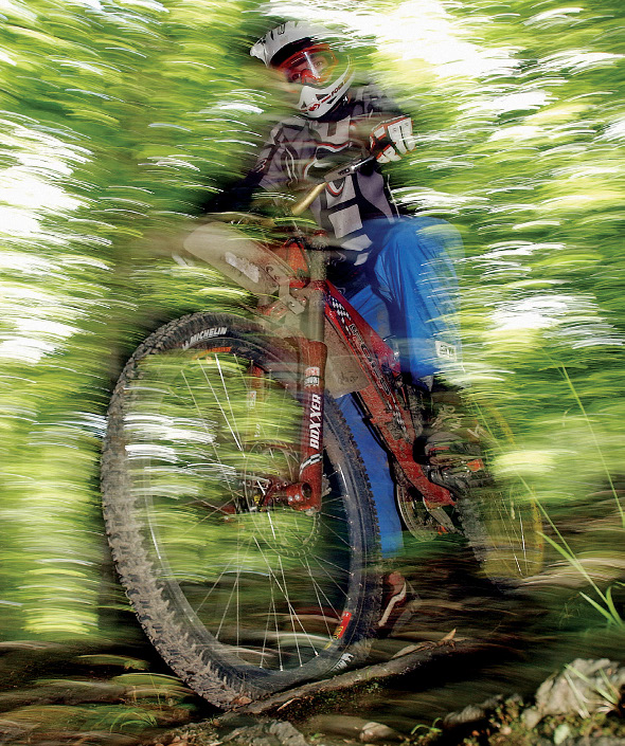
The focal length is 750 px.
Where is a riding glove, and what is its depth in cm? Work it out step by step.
Pixel: (392, 140)
Edge pixels: (375, 156), (411, 122)
Size in pixels = sqrt((411 - 375)^2 + (156 - 122)^2) = 50 px
Actual size: about 11.0 cm
Depth = focal length * actual size / size in pixels = 750 * 11.0 / 50 = 165.0 cm
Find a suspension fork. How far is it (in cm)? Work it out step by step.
Pixel: (313, 392)
Edge pixels: (306, 510), (319, 252)
Size in pixels = sqrt((319 - 306)^2 + (510 - 252)^2) = 258 px
Actual size: about 58.4 cm
Depth = focal length * actual size / size in pixels = 750 * 58.4 / 258 = 169.8 cm
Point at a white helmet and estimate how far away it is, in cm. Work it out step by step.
Pixel: (306, 65)
Edge pixels: (273, 29), (338, 102)
Size in pixels = sqrt((338 - 273)^2 + (102 - 29)^2) = 98 px
Actual size: about 23.1 cm
Depth = focal length * actual size / size in pixels = 750 * 23.1 / 98 = 176.8 cm
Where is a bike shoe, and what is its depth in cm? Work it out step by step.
Pixel: (395, 603)
Edge pixels: (388, 636), (400, 574)
Size in pixels = sqrt((400 - 388)^2 + (636 - 574)^2) = 63 px
Actual size: about 17.0 cm
Depth = focal length * actual size / size in pixels = 750 * 17.0 / 63 = 202.4 cm
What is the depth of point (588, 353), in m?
1.797
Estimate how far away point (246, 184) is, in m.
1.810
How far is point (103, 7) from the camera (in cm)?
161.4
